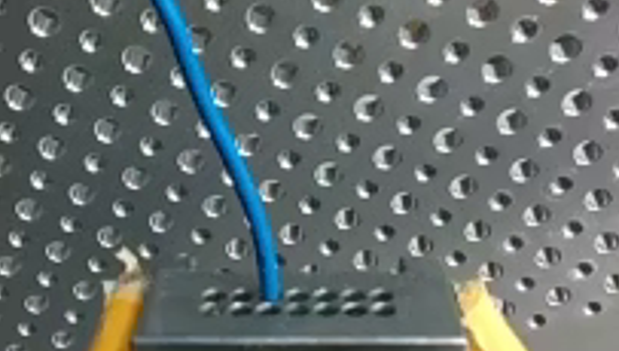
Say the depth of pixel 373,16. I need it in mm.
I'd estimate 270 mm.
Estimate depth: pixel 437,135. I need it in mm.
296 mm, roughly.
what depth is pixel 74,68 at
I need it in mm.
Looks like 278 mm.
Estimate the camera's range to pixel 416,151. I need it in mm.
It's roughly 296 mm from the lens.
